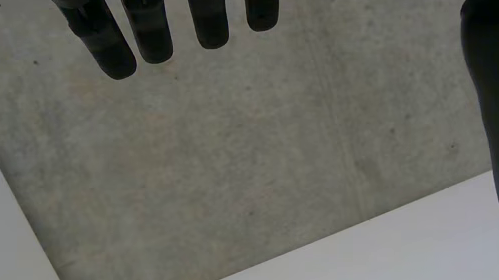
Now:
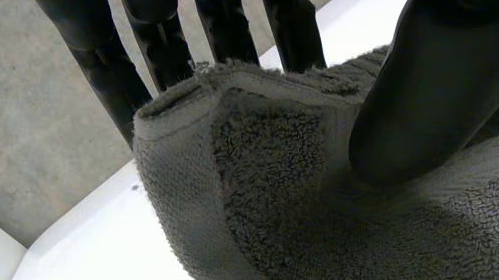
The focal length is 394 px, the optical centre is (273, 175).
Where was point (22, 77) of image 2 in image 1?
[147, 195]
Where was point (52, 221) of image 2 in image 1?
out of view
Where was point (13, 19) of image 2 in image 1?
[159, 151]
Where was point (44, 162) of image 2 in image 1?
[135, 266]
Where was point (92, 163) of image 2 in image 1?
[173, 278]
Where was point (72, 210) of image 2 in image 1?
out of view
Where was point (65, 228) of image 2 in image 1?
out of view
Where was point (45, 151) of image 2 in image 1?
[139, 258]
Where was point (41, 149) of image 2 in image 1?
[137, 255]
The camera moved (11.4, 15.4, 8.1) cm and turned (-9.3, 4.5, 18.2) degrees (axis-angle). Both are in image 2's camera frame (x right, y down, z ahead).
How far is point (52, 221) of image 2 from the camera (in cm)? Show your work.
Match in image 1: out of view, so can't triangulate
Estimated depth: about 66.8 cm
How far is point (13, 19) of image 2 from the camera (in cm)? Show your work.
Match in image 1: (159, 151)
Lens distortion: small
Without the rotation = (159, 151) rotated by (9.3, -4.5, -18.2) degrees = (111, 129)
Shift in y = 129 - 19 = 110 px
Pixels from centre = 129 - 175 = -46 px
Depth = (focal length * move down - pixels from centre * move ahead) / shift = (394 * 15.4 - (-46) * 8.1) / 110 = (6067.6 - (-372.6)) / 110 = 6440.2 / 110 = 58.5 cm
